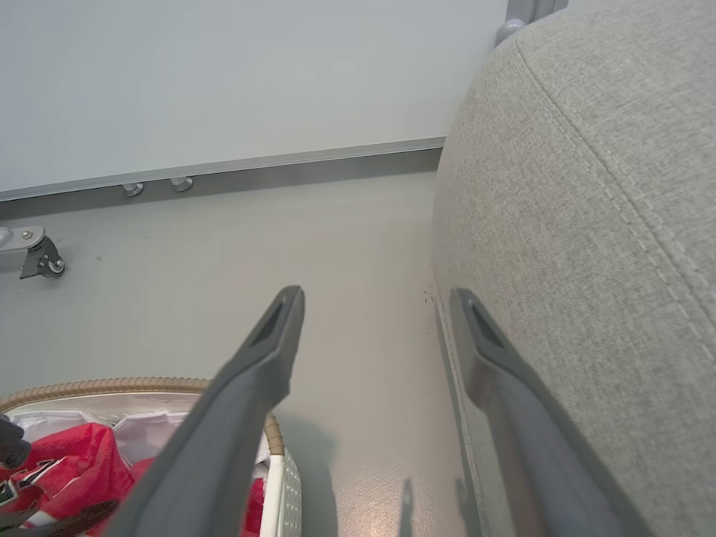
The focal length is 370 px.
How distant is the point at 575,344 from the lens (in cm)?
12.9

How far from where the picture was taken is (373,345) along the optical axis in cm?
45.0

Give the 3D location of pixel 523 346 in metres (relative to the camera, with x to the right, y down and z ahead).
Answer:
(0.070, 0.033, 0.153)

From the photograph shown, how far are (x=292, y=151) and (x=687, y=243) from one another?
54.5 centimetres

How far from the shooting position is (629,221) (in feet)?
0.409

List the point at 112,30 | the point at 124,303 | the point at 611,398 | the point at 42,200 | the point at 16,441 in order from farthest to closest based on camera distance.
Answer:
1. the point at 42,200
2. the point at 124,303
3. the point at 112,30
4. the point at 16,441
5. the point at 611,398

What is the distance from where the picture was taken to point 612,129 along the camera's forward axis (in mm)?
144

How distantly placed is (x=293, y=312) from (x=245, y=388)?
26mm

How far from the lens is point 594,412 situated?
117 mm

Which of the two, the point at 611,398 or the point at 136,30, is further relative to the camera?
the point at 136,30

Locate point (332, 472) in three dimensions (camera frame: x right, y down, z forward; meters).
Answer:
(-0.026, 0.209, 0.373)

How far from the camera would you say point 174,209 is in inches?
25.87

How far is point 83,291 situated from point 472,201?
61.1 centimetres

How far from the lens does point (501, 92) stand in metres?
0.209

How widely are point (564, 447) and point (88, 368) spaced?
0.587 metres

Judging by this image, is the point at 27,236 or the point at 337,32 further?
the point at 27,236

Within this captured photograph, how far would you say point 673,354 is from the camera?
4.01 inches

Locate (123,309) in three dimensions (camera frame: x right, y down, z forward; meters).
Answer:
(-0.343, 0.060, 0.535)

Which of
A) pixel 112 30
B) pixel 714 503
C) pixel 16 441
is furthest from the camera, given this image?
pixel 112 30

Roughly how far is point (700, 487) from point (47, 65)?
0.704 metres

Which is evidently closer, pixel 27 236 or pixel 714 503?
pixel 714 503

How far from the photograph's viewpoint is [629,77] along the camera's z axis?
0.152m

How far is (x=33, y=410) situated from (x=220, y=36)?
0.450 metres
